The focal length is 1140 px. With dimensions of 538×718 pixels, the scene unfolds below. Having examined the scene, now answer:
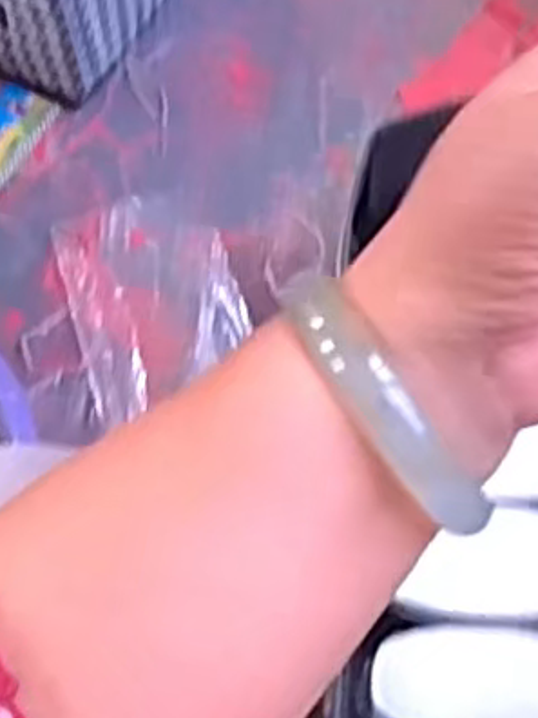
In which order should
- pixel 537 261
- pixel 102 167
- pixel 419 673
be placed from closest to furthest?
pixel 537 261, pixel 419 673, pixel 102 167

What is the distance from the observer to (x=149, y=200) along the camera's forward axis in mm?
917

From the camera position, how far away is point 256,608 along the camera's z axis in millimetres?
263

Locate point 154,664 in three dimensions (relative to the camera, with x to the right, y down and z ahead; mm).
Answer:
(-25, 66, 258)

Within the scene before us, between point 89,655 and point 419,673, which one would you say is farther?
point 419,673

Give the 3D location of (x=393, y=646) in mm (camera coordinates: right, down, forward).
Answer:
(73, 166, 693)

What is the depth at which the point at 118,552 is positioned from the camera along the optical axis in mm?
267

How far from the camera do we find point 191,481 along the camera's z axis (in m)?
0.270

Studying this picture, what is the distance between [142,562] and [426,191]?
0.353 ft

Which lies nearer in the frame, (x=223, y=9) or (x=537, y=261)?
(x=537, y=261)

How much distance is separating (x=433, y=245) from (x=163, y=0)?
2.515 ft

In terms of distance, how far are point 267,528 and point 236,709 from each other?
1.76 inches

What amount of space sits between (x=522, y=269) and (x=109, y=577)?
11.5 cm

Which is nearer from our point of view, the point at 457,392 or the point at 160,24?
the point at 457,392

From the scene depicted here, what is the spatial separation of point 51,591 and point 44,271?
2.175 feet

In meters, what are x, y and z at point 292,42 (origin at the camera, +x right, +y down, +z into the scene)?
(0.021, -0.275, 0.969)

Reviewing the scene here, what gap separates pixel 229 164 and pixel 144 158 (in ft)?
0.235

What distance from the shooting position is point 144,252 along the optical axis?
2.959 feet

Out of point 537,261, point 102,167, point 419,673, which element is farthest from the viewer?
point 102,167

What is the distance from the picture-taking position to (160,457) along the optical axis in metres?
0.275

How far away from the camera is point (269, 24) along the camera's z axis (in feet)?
3.214

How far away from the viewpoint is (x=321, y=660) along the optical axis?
0.286 metres

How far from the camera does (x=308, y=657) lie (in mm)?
280
